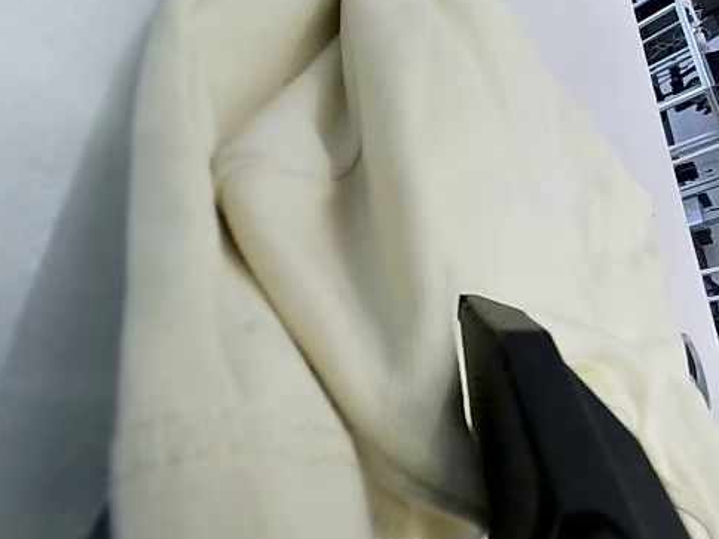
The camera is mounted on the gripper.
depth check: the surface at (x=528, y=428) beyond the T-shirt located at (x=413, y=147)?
No.
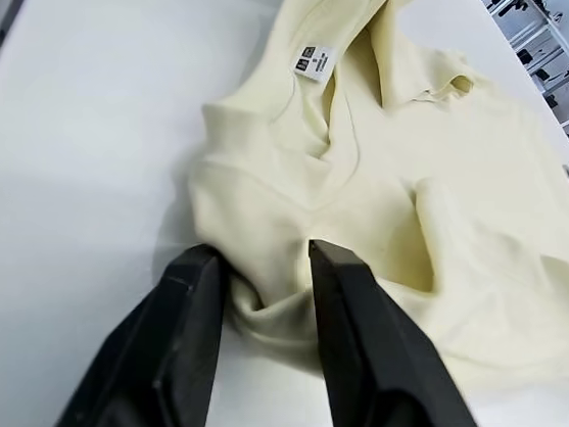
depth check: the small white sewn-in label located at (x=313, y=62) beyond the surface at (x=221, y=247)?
Yes.
